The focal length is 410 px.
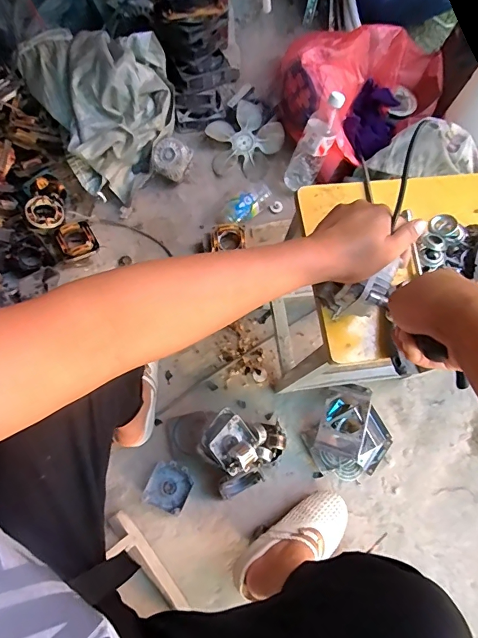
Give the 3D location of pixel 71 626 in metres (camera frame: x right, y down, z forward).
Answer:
(-0.096, 0.175, 0.236)

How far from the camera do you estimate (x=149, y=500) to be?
82.2cm

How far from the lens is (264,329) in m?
0.931

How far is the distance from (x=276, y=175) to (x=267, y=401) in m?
0.543

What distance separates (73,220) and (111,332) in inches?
30.55

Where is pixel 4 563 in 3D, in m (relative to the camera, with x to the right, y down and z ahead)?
(-0.127, 0.133, 0.225)

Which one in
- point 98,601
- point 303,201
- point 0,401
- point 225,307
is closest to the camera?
point 0,401

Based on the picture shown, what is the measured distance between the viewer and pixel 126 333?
0.976 feet

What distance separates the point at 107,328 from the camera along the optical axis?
11.40 inches

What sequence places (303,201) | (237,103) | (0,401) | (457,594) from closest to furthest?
(0,401) → (303,201) → (457,594) → (237,103)

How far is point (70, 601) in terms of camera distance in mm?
245

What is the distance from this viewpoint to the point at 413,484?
0.861 m

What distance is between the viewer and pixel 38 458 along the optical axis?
40.1 cm

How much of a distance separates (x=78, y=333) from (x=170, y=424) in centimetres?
62.0

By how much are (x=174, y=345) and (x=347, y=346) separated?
0.231 metres

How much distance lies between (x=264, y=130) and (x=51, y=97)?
18.51 inches

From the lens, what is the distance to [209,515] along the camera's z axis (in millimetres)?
829

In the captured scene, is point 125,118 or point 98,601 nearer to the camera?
point 98,601

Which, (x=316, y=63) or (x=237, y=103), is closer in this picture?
(x=316, y=63)

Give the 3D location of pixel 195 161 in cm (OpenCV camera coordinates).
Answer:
(-10.2, -37.3, 97.7)

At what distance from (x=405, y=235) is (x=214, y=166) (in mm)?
722

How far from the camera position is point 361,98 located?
1.011 metres
